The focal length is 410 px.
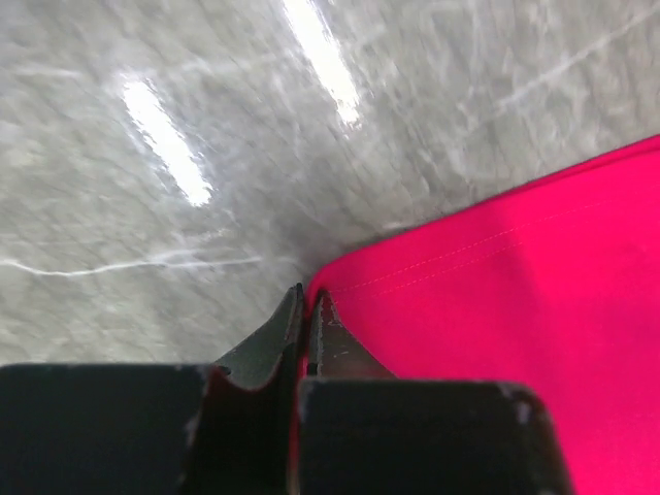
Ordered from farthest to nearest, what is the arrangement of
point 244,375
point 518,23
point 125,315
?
point 125,315, point 518,23, point 244,375

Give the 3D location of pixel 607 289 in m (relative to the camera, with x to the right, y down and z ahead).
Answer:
(0.120, 0.017, 0.172)

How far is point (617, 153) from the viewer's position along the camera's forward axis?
0.508 feet

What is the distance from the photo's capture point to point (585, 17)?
5.48 inches

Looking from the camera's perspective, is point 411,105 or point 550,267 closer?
point 411,105

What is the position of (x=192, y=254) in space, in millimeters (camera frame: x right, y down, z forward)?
(-52, 2, 153)

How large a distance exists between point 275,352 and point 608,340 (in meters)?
0.166

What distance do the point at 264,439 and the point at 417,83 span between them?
0.416 feet

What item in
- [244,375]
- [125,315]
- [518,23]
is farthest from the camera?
[125,315]

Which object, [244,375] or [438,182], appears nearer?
[244,375]

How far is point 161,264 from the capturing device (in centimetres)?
15.3

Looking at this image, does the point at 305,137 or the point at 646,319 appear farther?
the point at 646,319

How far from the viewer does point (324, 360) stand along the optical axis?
0.082 meters

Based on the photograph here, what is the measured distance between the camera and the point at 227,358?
84mm

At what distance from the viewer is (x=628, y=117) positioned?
0.151 metres

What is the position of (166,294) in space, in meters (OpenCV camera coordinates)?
(-0.063, 0.017, 0.157)

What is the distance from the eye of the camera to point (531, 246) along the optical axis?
0.533 feet

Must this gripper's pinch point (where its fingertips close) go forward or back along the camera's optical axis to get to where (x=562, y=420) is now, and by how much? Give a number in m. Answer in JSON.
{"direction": "forward", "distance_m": 0.041}

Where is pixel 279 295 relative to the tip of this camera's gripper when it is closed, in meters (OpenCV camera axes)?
(-0.013, 0.000, 0.012)

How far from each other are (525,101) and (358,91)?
0.062 m

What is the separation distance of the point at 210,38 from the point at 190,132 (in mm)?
31

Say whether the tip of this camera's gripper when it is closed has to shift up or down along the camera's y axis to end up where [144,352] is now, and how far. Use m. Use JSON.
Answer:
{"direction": "down", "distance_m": 0.024}

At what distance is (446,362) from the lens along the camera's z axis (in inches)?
6.86

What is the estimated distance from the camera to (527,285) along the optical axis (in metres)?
0.167

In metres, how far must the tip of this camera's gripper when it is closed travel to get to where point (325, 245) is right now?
0.021
